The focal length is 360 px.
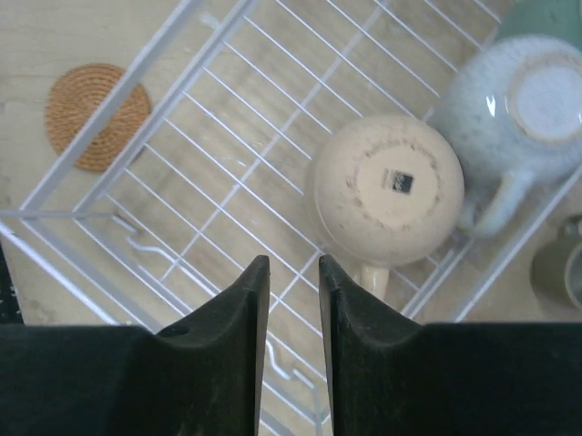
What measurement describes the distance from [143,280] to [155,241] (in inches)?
1.53

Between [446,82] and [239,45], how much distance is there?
197mm

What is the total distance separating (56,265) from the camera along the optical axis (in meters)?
0.338

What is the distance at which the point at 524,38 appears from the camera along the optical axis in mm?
212

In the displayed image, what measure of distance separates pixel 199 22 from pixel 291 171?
0.539 ft

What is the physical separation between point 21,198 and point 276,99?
0.848 ft

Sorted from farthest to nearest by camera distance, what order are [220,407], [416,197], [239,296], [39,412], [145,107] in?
[145,107]
[416,197]
[239,296]
[220,407]
[39,412]

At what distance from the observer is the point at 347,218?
204 mm

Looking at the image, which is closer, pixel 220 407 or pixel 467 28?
pixel 220 407

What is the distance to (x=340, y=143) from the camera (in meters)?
0.209

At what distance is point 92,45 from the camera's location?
1.104 feet

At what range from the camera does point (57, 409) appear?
0.031 metres

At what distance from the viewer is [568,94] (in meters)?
0.200

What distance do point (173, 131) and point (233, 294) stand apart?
274 millimetres

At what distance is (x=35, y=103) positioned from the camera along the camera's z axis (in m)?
0.338

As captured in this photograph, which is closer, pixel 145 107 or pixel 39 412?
pixel 39 412

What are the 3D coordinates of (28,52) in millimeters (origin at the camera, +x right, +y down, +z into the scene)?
(-246, -155, 338)

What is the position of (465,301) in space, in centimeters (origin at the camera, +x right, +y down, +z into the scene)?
(11.3, 5.4, 22.8)

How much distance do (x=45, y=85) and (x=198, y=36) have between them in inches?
5.92

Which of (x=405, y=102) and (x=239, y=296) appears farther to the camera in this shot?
(x=405, y=102)

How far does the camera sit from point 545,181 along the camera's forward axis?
21.6 centimetres

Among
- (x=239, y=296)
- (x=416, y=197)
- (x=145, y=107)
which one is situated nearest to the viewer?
(x=239, y=296)

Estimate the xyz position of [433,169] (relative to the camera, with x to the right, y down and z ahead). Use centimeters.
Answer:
(8.1, -2.7, 20.1)
